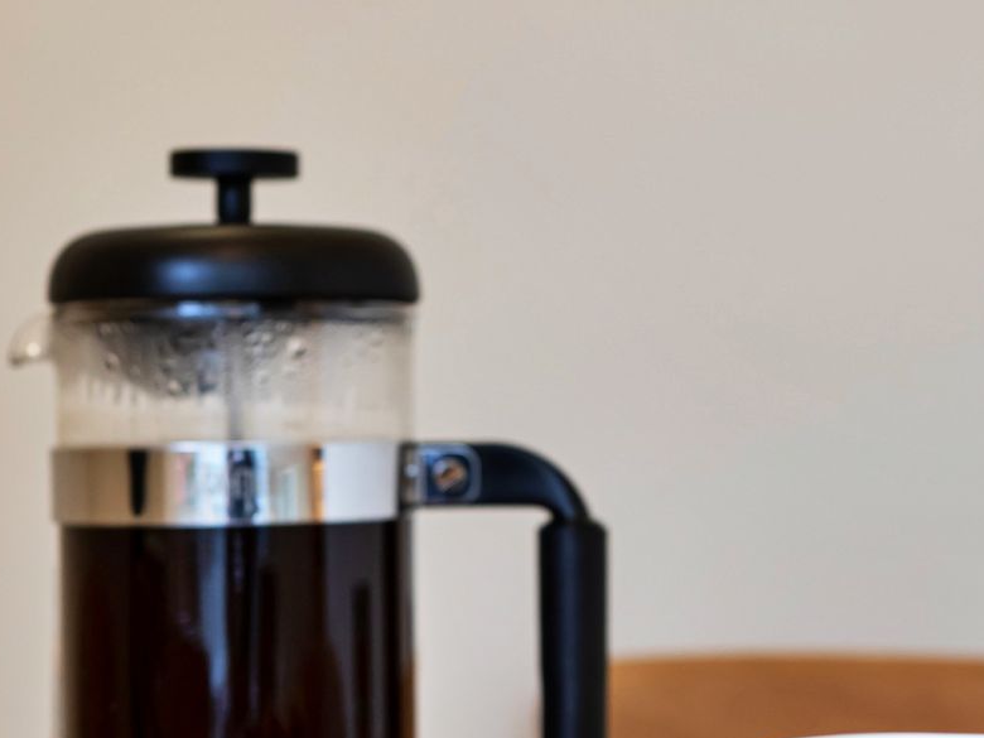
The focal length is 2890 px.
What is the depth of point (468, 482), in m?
0.830
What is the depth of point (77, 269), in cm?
80.3
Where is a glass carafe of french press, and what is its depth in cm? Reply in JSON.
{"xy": [255, 556], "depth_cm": 79.2}
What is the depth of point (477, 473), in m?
0.829
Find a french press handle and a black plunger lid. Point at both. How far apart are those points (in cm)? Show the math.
French press handle: at (558, 591), depth ≈ 81.9 cm
Black plunger lid: at (232, 250), depth ≈ 78.6 cm
Difference in the image plane ≈ 12.8 cm
Depth difference = 81.9 - 78.6 = 3.3 cm
Total distance = sqrt(difference in the image plane^2 + depth difference^2) = sqrt(12.8^2 + 3.3^2) = 13.2 cm
